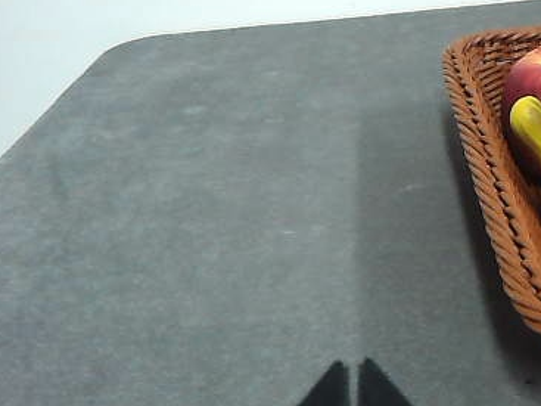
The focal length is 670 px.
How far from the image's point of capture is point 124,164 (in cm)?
47.9

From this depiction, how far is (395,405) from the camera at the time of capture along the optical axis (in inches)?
3.94

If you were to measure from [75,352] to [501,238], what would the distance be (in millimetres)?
198

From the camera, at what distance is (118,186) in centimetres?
45.2

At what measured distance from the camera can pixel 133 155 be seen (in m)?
0.489

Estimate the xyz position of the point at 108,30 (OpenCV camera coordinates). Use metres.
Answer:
(-0.169, -0.182, 0.743)

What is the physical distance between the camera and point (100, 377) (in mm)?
302

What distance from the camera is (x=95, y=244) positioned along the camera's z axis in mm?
396

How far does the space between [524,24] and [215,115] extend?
314 mm

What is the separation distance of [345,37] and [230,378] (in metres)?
0.453

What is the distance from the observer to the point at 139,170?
469mm

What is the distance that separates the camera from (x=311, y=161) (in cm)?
44.1

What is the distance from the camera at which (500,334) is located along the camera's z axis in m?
0.278

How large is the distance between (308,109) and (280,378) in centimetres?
27.5

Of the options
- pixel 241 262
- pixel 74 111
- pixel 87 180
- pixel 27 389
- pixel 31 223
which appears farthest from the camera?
pixel 74 111

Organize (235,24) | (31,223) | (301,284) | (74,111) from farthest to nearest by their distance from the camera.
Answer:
(235,24) → (74,111) → (31,223) → (301,284)

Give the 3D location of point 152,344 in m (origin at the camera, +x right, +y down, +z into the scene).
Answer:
(-0.053, 0.065, 0.314)

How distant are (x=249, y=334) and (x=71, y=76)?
1.796ft

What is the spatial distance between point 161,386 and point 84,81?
1.451 feet

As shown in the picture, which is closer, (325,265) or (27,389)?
(27,389)

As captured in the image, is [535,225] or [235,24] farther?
[235,24]

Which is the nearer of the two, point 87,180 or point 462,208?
point 462,208

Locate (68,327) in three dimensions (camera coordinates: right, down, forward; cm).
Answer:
(-9.6, 6.0, 33.6)
